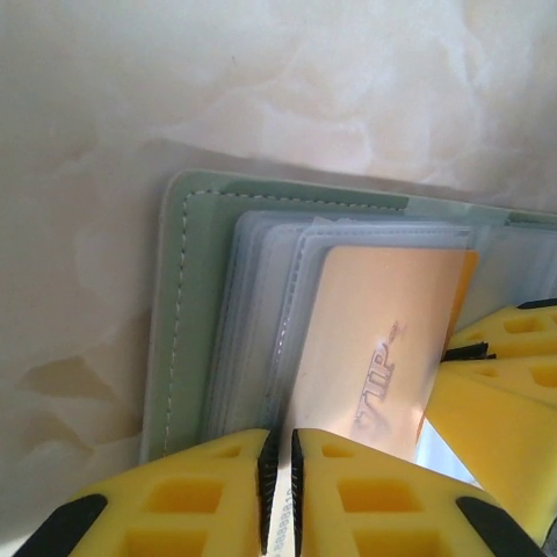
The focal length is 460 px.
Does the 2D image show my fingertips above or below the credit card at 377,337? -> below
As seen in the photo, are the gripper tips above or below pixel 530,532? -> above
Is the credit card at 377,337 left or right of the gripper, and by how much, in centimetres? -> right 2.2 cm
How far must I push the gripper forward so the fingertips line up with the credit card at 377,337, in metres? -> 0.019 m
